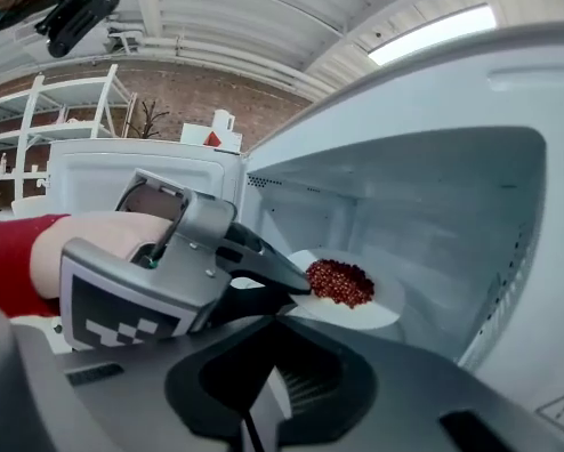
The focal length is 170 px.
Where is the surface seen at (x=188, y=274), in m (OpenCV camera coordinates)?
(-0.041, 0.021, 0.069)

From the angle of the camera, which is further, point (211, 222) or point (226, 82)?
point (226, 82)

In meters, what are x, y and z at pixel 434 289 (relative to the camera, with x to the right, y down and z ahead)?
(0.258, 0.106, 0.228)

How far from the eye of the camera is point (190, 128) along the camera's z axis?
50.09 inches

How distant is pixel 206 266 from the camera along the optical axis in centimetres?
8.0

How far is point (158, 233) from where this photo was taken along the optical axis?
8.6 cm

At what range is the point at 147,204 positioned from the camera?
11.5 centimetres

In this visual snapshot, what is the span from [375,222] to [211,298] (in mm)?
355

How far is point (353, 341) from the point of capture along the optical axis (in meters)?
0.067

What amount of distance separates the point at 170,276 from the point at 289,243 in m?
0.284

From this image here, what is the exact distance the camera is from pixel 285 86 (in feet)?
6.257

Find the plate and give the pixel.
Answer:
(378, 299)

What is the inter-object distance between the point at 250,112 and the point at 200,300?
240.2 cm

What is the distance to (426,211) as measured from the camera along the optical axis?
0.809ft

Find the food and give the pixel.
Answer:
(339, 281)

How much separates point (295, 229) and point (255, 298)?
20.8 cm

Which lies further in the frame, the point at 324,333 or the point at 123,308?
the point at 324,333

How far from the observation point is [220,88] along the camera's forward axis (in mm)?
1727

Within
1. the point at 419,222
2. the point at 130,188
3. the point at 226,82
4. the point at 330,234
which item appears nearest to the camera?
the point at 130,188
